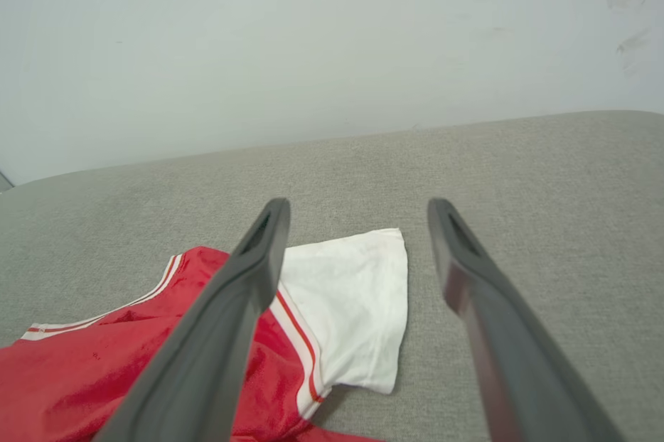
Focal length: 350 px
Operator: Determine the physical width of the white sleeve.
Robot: 7.7 cm
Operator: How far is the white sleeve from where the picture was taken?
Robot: 27.7 cm
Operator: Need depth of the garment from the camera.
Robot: 21.4 cm
